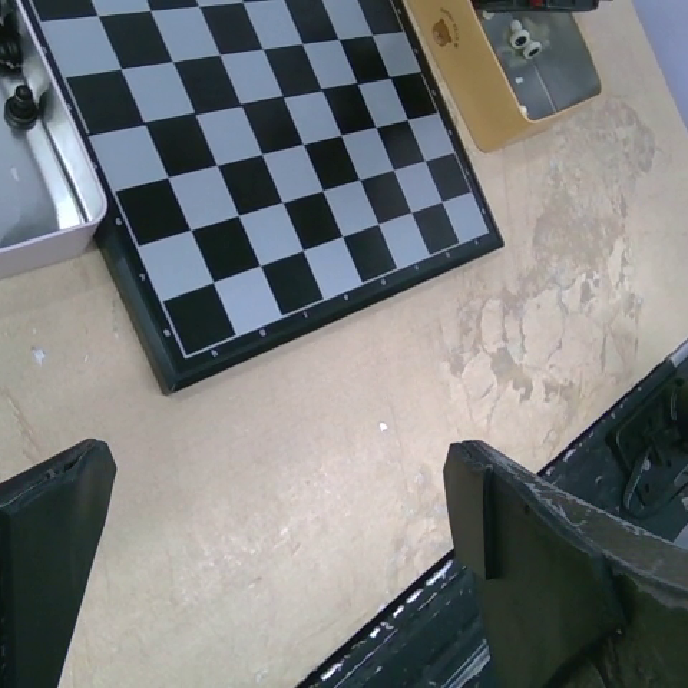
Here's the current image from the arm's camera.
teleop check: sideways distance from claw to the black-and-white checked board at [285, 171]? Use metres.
left: 0.012 m

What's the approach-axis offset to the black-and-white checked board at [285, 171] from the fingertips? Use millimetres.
~255 mm

